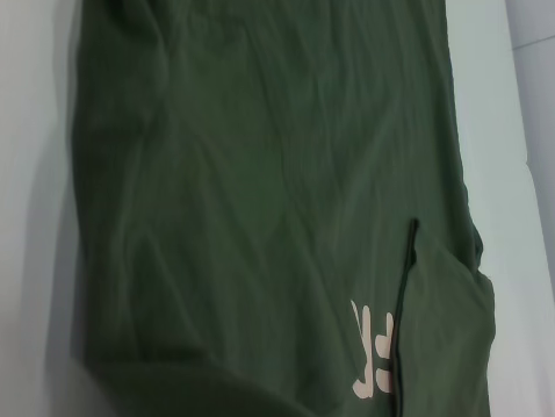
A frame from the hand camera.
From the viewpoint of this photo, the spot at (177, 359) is 226mm away.
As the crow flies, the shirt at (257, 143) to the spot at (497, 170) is 500mm.
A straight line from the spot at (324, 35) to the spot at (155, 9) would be 200mm long.
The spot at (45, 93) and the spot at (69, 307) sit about 68mm from each other.
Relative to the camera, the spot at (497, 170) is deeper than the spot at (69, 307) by 549mm.
